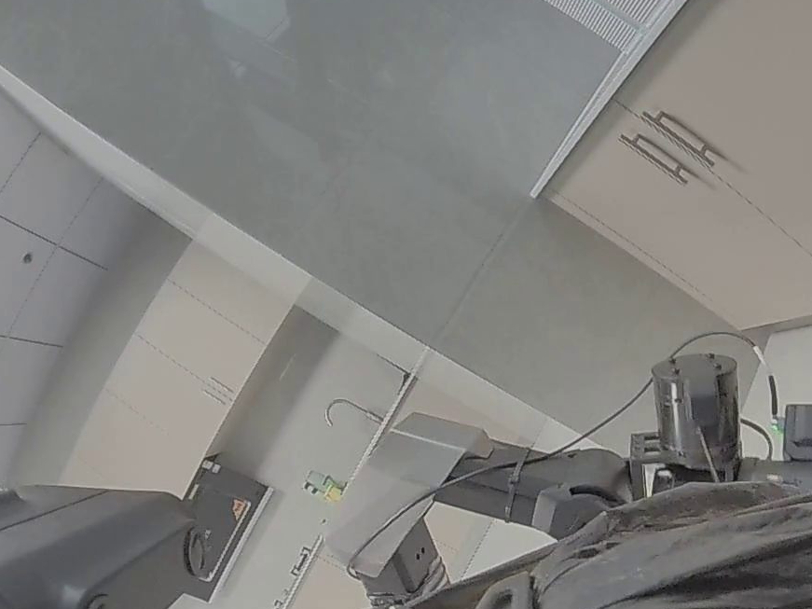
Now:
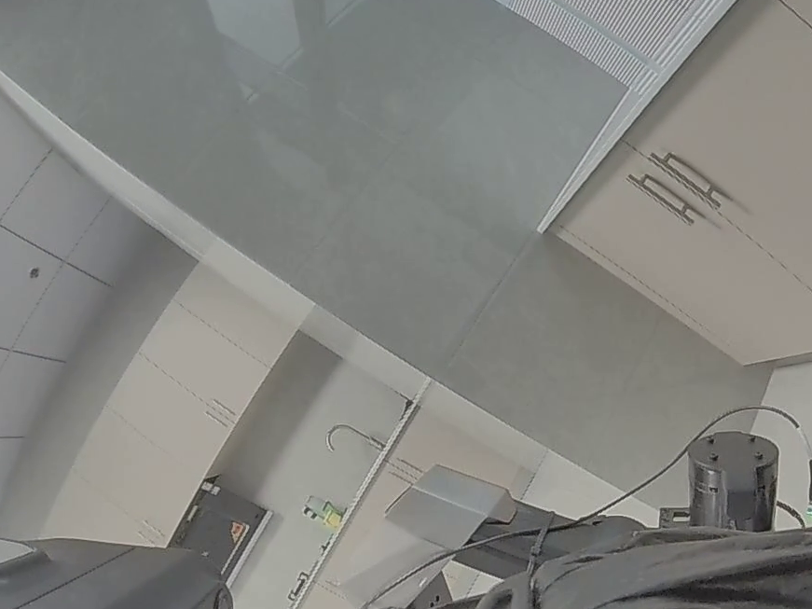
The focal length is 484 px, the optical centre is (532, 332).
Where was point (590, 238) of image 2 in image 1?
[584, 201]
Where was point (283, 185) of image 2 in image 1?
[274, 156]
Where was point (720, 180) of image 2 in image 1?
[713, 139]
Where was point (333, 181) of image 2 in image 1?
[323, 151]
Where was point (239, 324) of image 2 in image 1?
[234, 301]
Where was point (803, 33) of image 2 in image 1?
out of view
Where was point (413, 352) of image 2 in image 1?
[407, 320]
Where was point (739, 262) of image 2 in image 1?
[734, 224]
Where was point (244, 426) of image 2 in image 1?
[243, 404]
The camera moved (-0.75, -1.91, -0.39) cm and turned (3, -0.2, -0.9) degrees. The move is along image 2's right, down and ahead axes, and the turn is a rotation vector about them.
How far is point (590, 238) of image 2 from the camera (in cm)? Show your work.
Same point in image 1: (584, 201)
Lens distortion: small
Corrected for the turn = (584, 201) rotated by (-3, 0.2, 0.9) degrees = (587, 229)
Parallax in y = 229 − 238 = -9 px, too small to triangulate
Estimated depth ≈ 112.5 cm
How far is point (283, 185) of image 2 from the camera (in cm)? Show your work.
Same point in image 1: (274, 156)
Lens distortion: too large to triangulate
Estimated depth ≈ 101.3 cm
